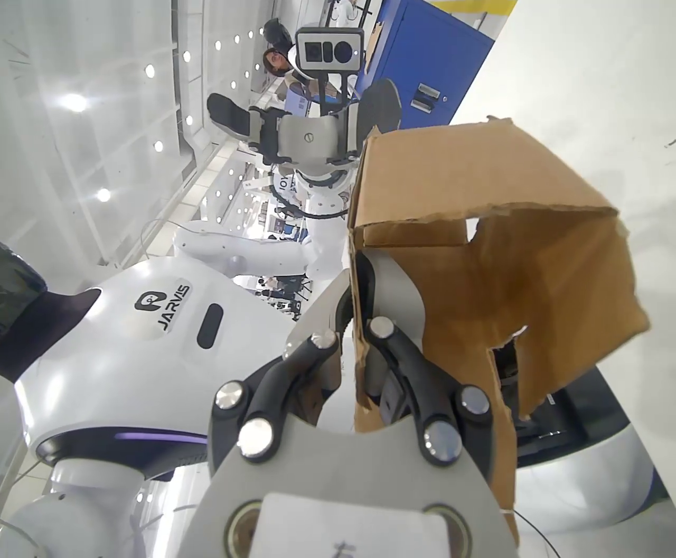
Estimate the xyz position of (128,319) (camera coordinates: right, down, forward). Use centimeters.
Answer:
(-26.2, 6.1, 28.4)

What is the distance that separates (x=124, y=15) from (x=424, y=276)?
5474 millimetres

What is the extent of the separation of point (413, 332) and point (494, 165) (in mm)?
68

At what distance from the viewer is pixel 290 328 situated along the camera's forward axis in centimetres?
43.9

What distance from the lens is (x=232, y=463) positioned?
5.4 cm

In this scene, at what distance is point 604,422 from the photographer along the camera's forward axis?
1.644ft

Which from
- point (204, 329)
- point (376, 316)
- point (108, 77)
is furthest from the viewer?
point (108, 77)

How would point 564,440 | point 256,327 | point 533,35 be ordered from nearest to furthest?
point 256,327 < point 533,35 < point 564,440

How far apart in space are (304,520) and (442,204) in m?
0.088

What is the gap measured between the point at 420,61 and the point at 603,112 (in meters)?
1.038

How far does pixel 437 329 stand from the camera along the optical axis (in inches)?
6.59

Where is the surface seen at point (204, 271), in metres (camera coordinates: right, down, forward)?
(-0.225, 0.005, 0.390)

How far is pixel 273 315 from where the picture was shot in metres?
0.434

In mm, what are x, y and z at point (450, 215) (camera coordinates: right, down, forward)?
(33, -17, 81)

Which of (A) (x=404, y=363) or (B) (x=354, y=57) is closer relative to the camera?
(A) (x=404, y=363)

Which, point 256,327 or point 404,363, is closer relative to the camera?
point 404,363

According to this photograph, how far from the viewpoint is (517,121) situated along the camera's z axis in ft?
1.486

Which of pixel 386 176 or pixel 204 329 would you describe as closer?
pixel 386 176

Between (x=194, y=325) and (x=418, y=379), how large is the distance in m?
0.332

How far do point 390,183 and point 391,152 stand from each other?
2.9cm

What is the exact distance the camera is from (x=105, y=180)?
135.83 inches

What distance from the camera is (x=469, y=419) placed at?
6.3 cm

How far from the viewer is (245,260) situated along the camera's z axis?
1.741 ft
